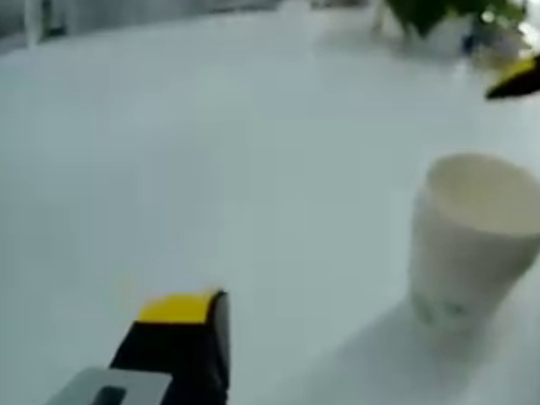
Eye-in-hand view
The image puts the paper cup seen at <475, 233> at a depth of 5.8 in.
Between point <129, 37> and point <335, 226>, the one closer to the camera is point <335, 226>.
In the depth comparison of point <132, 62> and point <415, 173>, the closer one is point <415, 173>.
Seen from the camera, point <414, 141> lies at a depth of 17.0 in.
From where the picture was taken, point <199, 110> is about 19.9 in away.
